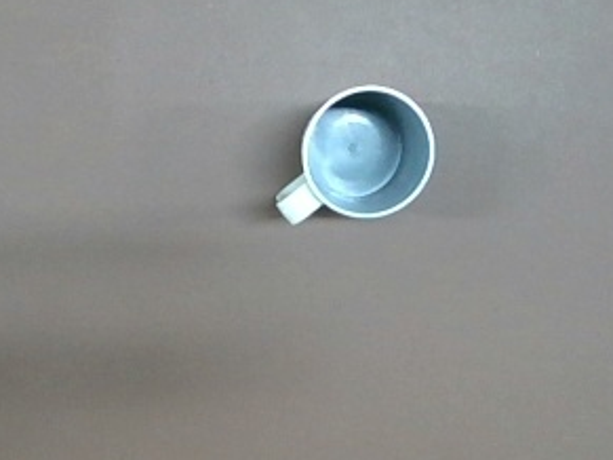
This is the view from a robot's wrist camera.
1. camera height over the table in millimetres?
603
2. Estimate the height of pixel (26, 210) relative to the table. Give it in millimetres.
0
